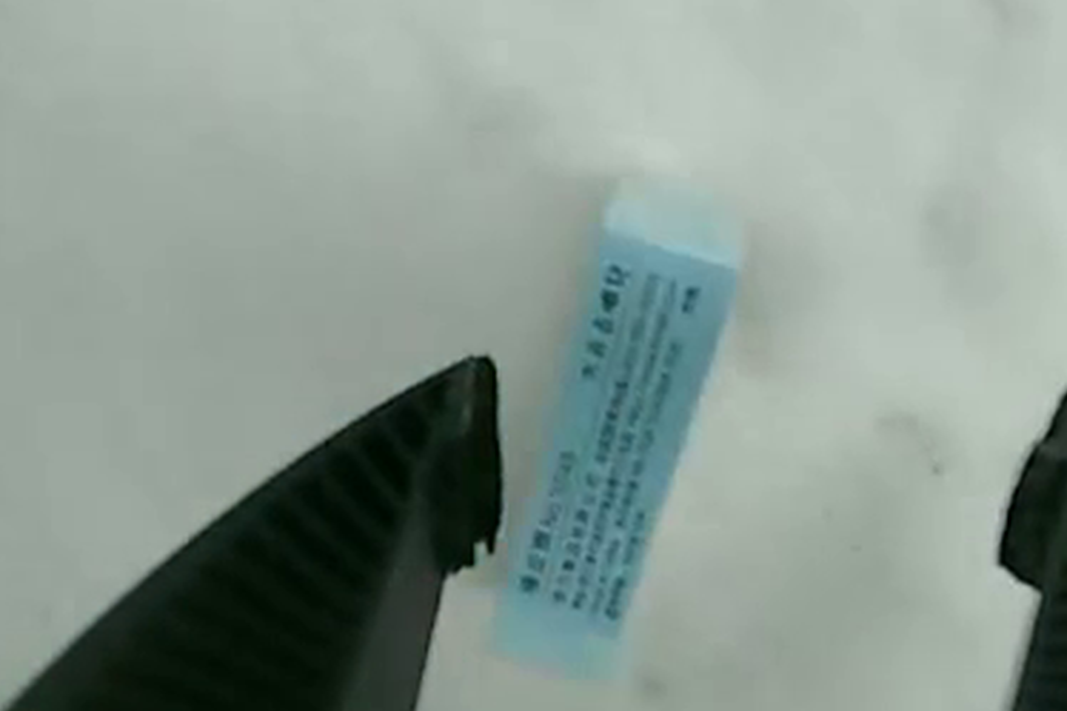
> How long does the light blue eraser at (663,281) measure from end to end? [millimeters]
63
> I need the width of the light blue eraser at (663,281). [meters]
0.015
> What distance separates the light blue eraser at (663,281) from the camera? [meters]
0.143
